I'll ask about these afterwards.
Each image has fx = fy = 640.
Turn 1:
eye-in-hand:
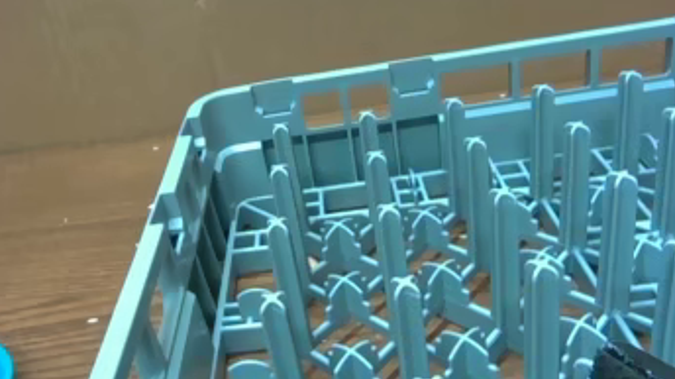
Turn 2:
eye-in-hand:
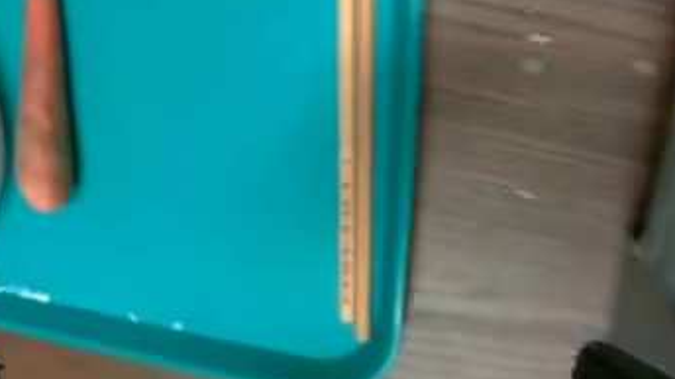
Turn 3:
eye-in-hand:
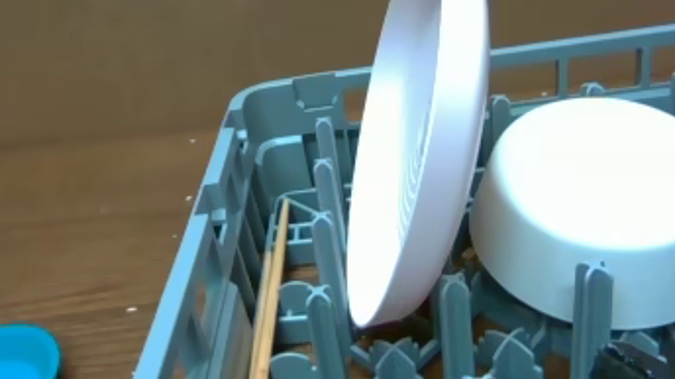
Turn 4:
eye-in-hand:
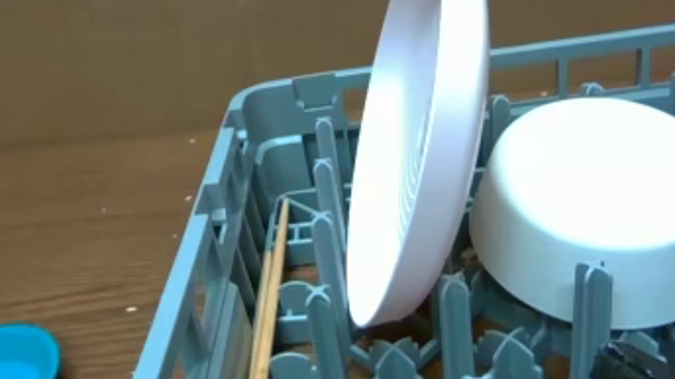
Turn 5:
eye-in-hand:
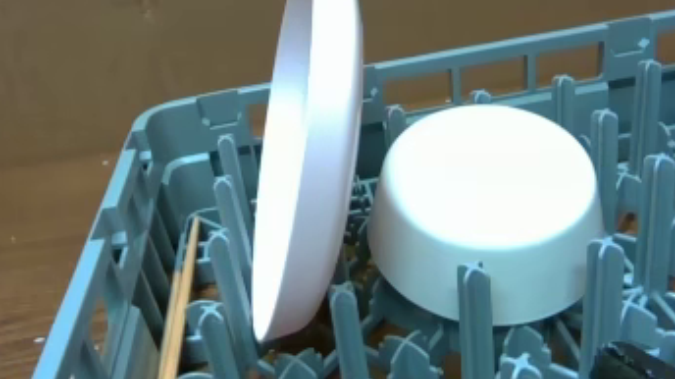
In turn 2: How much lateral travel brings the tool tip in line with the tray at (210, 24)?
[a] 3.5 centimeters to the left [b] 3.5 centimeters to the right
[a]
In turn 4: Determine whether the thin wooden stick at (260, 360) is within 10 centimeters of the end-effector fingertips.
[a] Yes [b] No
[b]
